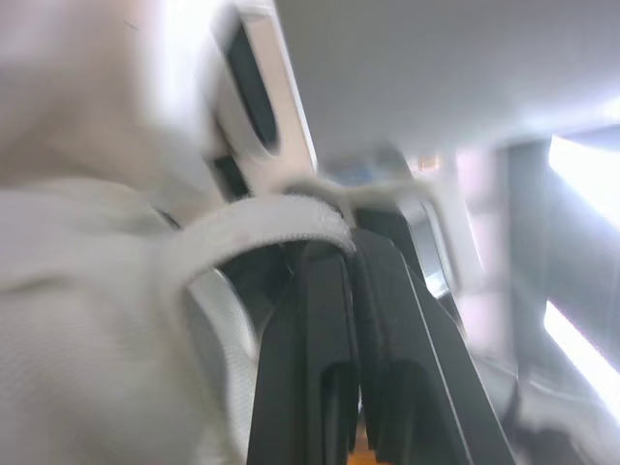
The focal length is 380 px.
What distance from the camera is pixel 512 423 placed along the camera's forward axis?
0.319m

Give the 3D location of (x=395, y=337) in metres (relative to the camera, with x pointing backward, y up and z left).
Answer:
(-0.062, -0.017, -0.013)

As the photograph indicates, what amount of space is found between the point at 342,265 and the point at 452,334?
0.90 inches

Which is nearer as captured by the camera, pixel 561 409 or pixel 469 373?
pixel 469 373

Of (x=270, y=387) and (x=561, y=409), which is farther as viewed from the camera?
(x=561, y=409)

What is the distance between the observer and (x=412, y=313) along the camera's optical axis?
64mm

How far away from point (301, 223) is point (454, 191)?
0.060 m

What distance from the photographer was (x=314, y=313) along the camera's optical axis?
0.215 ft

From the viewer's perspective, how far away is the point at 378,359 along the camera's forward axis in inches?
2.41

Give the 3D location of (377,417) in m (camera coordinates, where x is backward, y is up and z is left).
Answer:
(-0.063, -0.031, -0.010)

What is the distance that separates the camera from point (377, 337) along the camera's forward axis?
0.063 meters

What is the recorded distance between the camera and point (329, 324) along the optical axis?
0.214 ft

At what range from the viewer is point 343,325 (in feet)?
0.217

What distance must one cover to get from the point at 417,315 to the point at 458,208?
0.063 m

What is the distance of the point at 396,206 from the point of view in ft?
0.386

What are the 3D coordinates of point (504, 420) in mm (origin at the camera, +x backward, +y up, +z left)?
(-322, -161, -161)

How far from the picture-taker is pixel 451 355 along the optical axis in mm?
61

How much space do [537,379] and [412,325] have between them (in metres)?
0.370

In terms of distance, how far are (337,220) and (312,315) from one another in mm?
25
